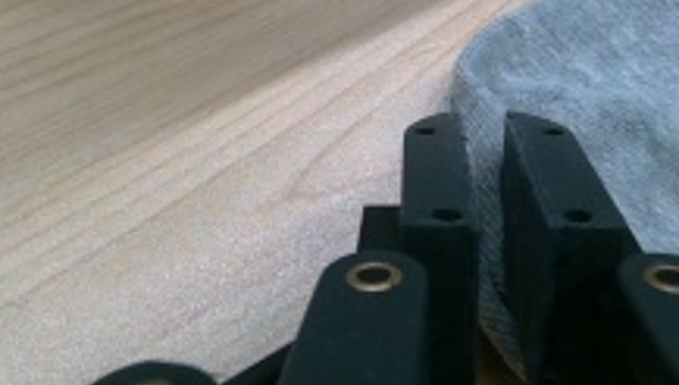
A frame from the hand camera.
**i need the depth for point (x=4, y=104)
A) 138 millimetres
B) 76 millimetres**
A) 138 millimetres

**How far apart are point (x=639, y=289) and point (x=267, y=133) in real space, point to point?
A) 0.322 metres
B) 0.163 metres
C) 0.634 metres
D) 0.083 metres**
D) 0.083 metres

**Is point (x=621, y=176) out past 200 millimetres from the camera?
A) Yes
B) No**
B) No

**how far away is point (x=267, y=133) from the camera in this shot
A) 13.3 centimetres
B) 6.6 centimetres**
A) 13.3 centimetres

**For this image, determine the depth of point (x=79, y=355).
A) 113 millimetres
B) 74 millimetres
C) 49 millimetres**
A) 113 millimetres

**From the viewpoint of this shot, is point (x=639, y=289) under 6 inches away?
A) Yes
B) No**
A) Yes

